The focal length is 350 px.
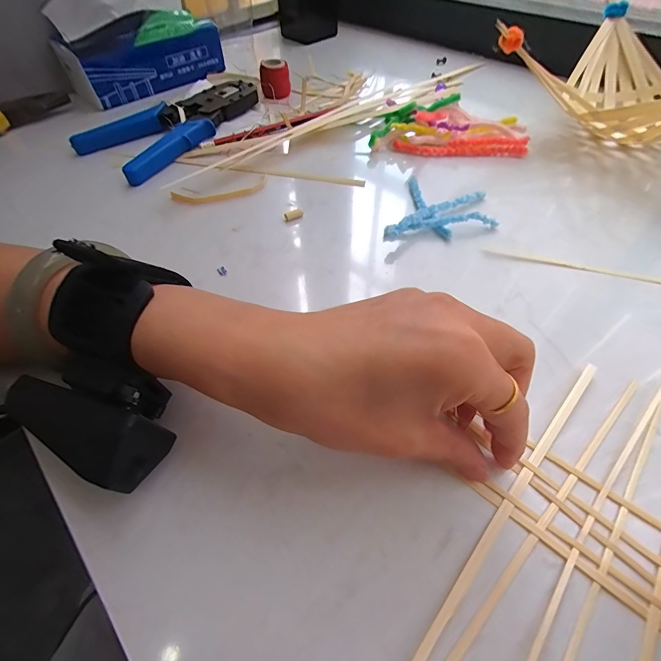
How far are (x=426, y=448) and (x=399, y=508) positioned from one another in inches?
1.51

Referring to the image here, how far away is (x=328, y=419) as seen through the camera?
0.123 m

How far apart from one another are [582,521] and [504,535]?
3.5 centimetres

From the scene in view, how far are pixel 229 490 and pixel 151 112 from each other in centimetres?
39.5

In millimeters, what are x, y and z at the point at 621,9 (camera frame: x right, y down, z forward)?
(308, -339, 368)

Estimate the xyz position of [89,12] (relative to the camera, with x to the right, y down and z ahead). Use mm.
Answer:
(-263, -348, 381)

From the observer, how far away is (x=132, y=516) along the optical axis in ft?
0.502

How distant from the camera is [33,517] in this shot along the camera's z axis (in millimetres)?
965

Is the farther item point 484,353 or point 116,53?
point 116,53

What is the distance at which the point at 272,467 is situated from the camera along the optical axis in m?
0.166

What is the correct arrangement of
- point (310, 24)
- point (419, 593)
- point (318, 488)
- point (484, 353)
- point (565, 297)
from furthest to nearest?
point (310, 24), point (565, 297), point (318, 488), point (419, 593), point (484, 353)

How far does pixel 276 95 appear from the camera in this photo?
41.1 centimetres

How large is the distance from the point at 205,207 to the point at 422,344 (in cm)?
24.6

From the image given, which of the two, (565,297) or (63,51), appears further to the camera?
(63,51)

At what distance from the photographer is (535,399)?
18.2cm

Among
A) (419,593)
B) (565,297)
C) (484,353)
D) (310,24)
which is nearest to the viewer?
(484,353)

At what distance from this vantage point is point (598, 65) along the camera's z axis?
371 millimetres

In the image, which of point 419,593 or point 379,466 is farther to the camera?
point 379,466

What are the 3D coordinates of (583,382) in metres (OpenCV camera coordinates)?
(0.134, 0.027, 0.184)

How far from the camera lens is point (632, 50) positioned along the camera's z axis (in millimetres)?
368

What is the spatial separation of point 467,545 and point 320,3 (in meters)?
0.701

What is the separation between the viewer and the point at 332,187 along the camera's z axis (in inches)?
12.26

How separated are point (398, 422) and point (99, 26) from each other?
1.805 ft
